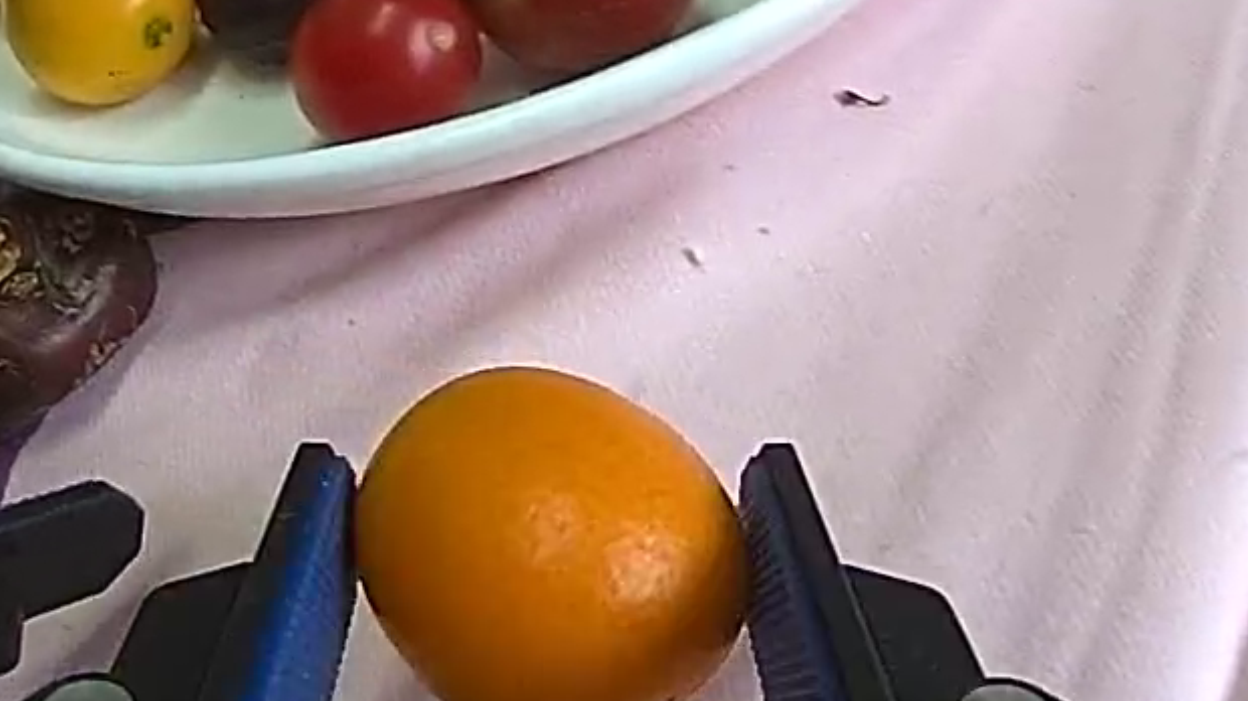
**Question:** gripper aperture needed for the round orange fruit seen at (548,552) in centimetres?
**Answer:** 3.8 cm

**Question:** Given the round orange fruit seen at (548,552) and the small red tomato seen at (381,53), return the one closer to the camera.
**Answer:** the round orange fruit

